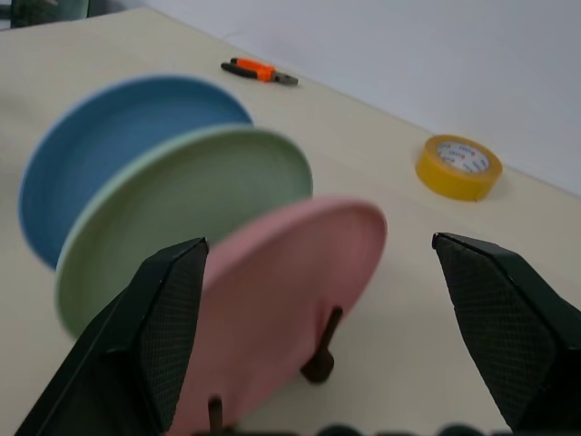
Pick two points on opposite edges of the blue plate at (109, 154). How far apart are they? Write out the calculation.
Real size ≈ 14.5 cm
Edge pixels: (20, 219), (208, 82)
Apparent size = √((208 − 20)² + (219 − 82)²) = 233 px
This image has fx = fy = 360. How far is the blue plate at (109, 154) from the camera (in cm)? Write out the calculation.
Depth = focal length × real size / apparent size = 360 × 14.5 / 233 = 22.4 cm
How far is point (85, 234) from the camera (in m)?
0.15
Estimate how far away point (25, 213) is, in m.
0.21
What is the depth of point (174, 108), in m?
0.24
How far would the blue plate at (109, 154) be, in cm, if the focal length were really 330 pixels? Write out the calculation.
Depth = focal length × real size / apparent size = 330 × 14.5 / 233 = 20.5 cm
